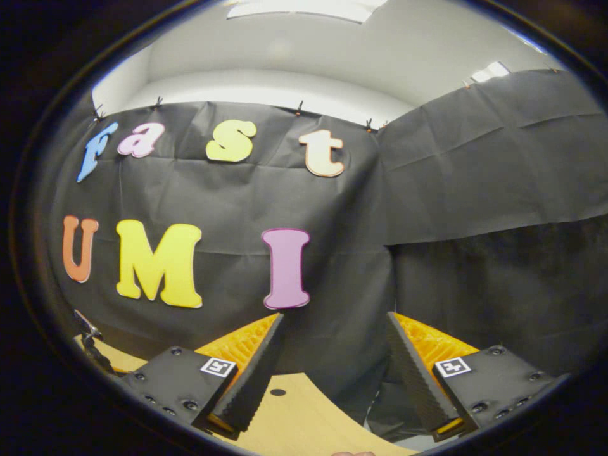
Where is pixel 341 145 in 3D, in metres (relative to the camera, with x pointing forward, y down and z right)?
(0.849, -0.428, 0.157)

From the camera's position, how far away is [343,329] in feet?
2.239

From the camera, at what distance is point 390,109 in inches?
62.18

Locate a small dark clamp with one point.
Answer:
(88,332)

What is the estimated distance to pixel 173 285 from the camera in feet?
1.761

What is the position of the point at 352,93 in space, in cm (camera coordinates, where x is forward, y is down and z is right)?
(150.9, -147.9, 39.4)

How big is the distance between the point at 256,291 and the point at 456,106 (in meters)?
1.036

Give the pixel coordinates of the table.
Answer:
(303,418)

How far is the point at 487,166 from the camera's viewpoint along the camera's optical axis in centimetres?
38.0

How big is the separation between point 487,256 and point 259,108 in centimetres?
114.4

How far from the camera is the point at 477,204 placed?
0.419 metres

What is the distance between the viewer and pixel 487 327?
34.4 cm

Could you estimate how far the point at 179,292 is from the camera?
53.7 cm

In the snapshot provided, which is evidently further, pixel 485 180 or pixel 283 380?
pixel 283 380

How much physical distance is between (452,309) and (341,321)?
41.2 cm

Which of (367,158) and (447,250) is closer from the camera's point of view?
(447,250)

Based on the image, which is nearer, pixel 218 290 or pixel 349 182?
pixel 218 290

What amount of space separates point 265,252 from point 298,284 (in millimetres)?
164

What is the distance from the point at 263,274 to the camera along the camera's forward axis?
24.97 inches
